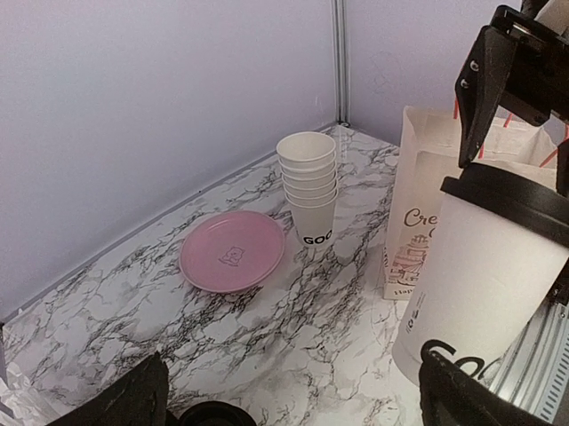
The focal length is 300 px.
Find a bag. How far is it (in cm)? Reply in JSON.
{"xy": [516, 148], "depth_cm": 32.0}
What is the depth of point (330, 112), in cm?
94.2
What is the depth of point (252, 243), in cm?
56.4
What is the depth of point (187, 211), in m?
0.67
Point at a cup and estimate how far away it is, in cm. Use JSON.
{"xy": [499, 253], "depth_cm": 11.0}
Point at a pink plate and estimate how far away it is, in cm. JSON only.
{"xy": [232, 252], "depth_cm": 55.3}
